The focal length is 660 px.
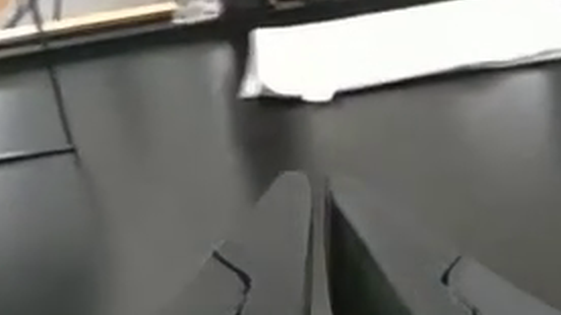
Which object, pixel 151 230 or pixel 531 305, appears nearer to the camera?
pixel 531 305

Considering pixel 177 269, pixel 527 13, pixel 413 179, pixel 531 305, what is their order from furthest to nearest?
pixel 527 13 > pixel 413 179 > pixel 177 269 > pixel 531 305

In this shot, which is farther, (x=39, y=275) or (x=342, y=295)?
(x=39, y=275)

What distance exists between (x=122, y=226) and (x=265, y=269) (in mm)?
373

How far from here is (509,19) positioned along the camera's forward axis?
612 millimetres

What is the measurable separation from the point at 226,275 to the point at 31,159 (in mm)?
502

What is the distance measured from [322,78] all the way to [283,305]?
0.511 metres

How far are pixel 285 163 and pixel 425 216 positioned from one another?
0.114 meters

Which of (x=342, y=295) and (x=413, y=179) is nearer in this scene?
(x=342, y=295)

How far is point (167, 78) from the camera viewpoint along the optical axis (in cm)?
63.9

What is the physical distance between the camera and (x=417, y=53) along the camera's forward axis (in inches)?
23.02

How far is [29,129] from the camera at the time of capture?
1.916 feet

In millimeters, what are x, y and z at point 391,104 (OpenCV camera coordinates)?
(87, -43, 524)

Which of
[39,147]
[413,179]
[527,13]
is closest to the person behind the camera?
[413,179]

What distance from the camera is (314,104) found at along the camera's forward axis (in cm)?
54.4

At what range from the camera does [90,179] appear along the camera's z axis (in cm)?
48.9

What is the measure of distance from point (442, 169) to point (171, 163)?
0.195 meters

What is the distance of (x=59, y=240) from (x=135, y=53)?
338 millimetres

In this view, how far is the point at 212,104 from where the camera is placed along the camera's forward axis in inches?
22.51

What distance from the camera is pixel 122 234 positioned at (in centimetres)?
42.4

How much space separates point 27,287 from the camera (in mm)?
391

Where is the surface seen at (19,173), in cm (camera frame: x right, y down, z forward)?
(-20.7, 1.3, 51.5)

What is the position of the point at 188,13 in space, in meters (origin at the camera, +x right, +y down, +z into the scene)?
(-0.111, -0.173, 0.774)
